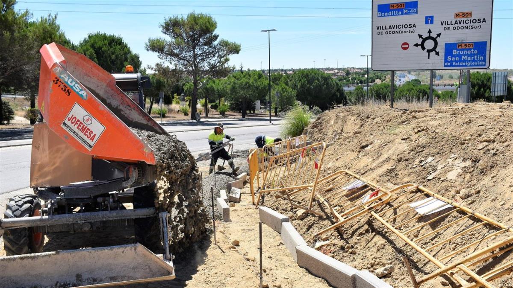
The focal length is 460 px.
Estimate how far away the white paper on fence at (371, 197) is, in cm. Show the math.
Edge pixels: (361, 201), (379, 191)
True size ≈ 32.2 cm
Size in pixels = √((379 − 361)² + (201 − 191)²) = 21 px
Distance = focal length × true size / size in pixels = 460 × 32.2 / 21 = 705.3 cm
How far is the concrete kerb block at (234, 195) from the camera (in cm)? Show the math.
Edge pixels: (234, 187), (234, 202)
True size ≈ 33.6 cm
Size in pixels = 202 − 187 = 15 px
Distance = focal length × true size / size in pixels = 460 × 33.6 / 15 = 1030.4 cm
